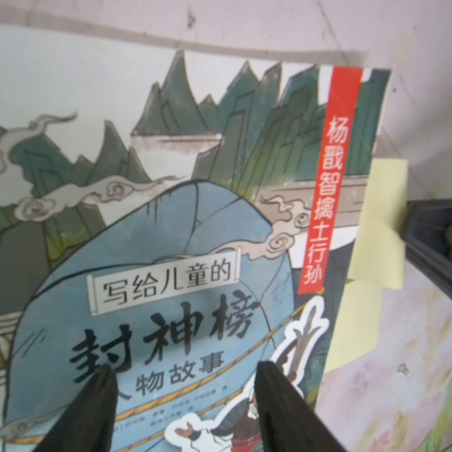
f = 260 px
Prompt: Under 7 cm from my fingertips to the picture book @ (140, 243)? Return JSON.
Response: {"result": true}

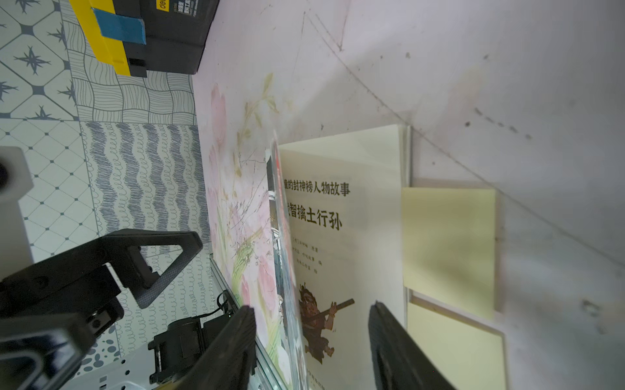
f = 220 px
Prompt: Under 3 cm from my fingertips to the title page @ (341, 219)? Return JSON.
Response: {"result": false}

